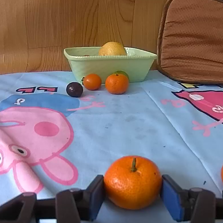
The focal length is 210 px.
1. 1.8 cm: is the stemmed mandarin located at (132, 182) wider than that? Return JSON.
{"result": true}
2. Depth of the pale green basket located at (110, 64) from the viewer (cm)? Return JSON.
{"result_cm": 35.1}
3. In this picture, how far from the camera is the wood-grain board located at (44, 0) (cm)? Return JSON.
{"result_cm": 39.1}
